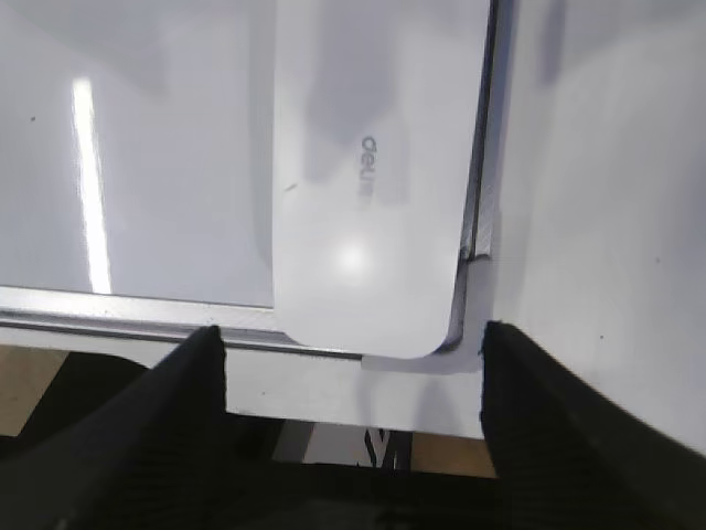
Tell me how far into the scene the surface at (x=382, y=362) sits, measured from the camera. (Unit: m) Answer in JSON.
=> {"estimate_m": 0.210}
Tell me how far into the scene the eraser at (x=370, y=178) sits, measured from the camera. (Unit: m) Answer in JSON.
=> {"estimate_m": 0.166}
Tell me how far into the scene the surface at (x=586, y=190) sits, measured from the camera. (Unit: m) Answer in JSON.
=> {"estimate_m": 0.199}
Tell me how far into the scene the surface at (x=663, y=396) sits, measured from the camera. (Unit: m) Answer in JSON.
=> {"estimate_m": 0.218}
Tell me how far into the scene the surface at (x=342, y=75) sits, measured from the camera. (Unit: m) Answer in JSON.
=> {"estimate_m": 0.160}
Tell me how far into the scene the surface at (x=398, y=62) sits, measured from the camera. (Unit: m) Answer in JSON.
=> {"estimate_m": 0.157}
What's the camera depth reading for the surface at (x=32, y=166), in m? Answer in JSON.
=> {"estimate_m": 0.219}
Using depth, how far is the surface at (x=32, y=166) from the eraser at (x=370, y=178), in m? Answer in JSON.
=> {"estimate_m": 0.145}
